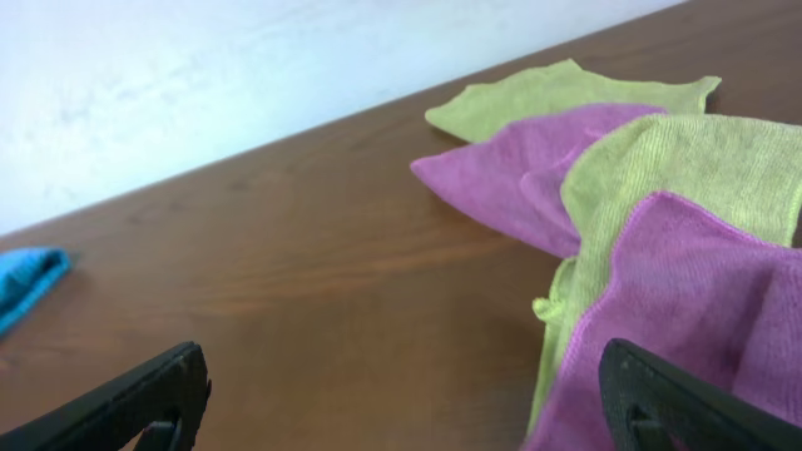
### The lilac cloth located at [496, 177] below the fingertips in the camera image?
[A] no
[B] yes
A

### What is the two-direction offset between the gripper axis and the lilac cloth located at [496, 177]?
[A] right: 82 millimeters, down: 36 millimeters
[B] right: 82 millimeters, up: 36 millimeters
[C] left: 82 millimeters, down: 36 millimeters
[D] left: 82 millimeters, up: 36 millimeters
A

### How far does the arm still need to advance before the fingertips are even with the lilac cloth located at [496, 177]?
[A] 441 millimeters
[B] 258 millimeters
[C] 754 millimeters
B

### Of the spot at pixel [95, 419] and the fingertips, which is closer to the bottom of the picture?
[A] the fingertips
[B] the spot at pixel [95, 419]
B

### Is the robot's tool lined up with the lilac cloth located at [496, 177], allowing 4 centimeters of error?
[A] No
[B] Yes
A

